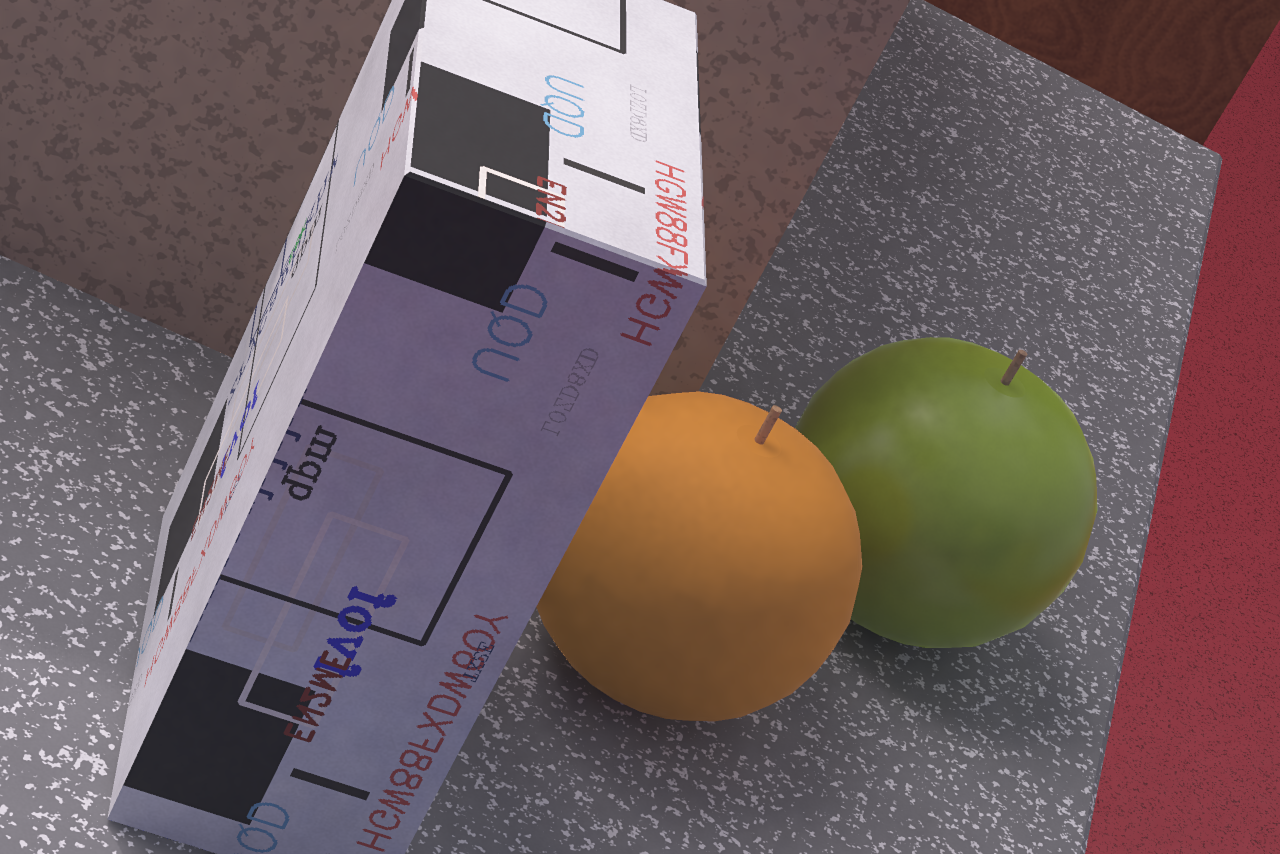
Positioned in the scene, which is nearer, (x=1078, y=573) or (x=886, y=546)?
(x=886, y=546)

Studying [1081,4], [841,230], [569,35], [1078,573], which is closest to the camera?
[569,35]

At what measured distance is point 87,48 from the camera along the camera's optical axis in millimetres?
843

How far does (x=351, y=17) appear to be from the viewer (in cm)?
82.9

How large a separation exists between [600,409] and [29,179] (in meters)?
0.25

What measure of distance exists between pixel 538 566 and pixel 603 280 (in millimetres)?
70

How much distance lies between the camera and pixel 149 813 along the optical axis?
0.73 m

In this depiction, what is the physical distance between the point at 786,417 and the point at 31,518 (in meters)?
0.26

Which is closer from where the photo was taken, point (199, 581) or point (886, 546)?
point (199, 581)

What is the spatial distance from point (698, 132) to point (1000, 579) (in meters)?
0.21

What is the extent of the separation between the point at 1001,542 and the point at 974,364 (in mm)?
50

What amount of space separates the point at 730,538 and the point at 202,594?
14.1cm

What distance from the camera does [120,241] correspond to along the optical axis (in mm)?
871

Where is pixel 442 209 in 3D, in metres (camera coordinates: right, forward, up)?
(-0.037, 0.644, 0.041)

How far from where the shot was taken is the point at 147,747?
72.0 centimetres

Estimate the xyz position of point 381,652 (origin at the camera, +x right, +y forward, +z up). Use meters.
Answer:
(-0.053, 0.706, -0.047)

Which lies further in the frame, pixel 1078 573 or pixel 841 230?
pixel 841 230

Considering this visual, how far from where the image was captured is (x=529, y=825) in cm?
78.9

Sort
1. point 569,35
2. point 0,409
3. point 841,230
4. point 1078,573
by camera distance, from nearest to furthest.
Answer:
point 569,35, point 0,409, point 1078,573, point 841,230

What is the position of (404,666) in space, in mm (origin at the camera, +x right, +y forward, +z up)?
(-49, 708, -50)

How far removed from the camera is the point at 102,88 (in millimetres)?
848

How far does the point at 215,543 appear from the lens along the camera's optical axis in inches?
28.19

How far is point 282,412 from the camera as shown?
687 millimetres
